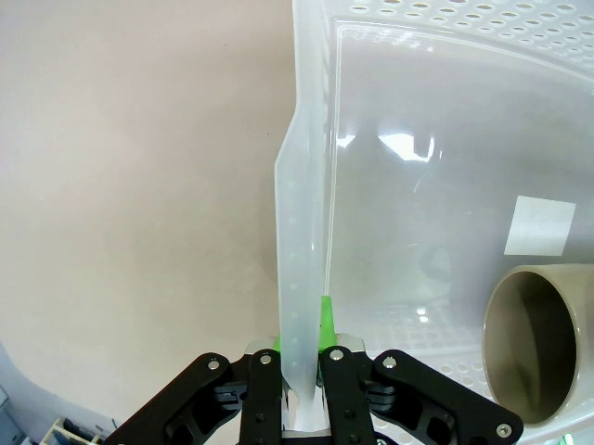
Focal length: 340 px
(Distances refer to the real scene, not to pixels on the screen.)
Operator: what is distance between pixel (58, 69) and pixel (255, 276)
Robot: Approximately 19.8 centimetres.
Operator: depth check: pixel (442, 169) beyond pixel (38, 405)? Reply YES or NO.
Robot: NO.
Operator: Along the viewing direction, how far away is pixel (255, 276)?
Robot: Approximately 20.6 centimetres.
Operator: Could you tell me how far apart pixel (442, 169) and pixel (501, 235) really are?
Robot: Approximately 6.0 centimetres.
Operator: What's farther from the viewpoint: pixel (202, 51) or pixel (483, 422)?
Robot: Pixel (202, 51).
Operator: what's the real distance pixel (483, 422) to pixel (202, 51)
Robot: Approximately 19.8 centimetres.
